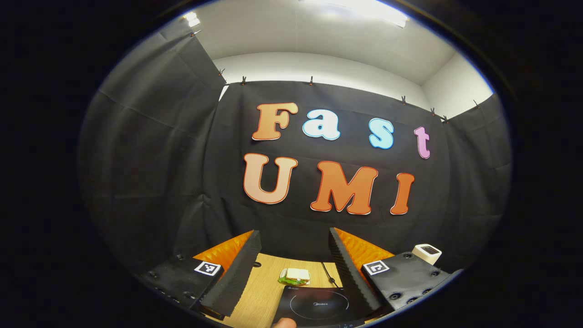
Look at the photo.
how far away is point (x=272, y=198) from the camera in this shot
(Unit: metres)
It's 0.742 m away.
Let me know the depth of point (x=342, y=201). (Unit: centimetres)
Maybe 69.9 cm.
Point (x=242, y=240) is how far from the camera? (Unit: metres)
The depth is 0.117 m.
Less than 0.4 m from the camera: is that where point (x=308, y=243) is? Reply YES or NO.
NO
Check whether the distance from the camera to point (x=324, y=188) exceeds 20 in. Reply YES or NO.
YES
